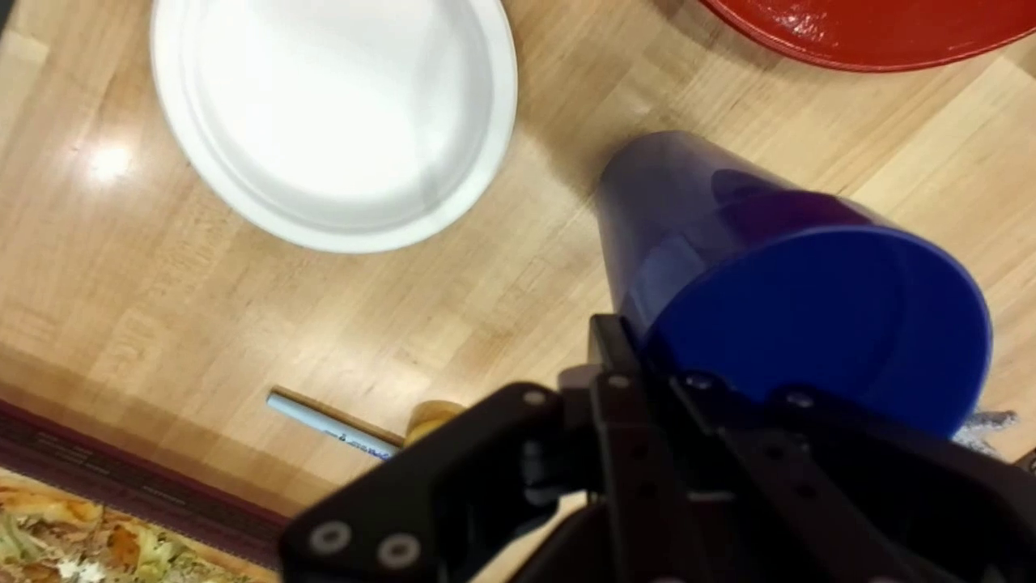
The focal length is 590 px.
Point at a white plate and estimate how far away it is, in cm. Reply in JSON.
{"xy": [336, 113], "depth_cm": 27.1}
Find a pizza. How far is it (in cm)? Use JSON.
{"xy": [81, 534], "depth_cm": 37.3}
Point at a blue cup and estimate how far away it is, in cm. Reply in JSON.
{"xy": [797, 291], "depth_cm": 19.2}
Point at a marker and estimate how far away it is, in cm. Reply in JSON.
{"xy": [328, 421], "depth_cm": 35.4}
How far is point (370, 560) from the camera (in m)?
0.082
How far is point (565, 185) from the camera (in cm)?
29.7
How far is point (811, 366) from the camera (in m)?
0.191
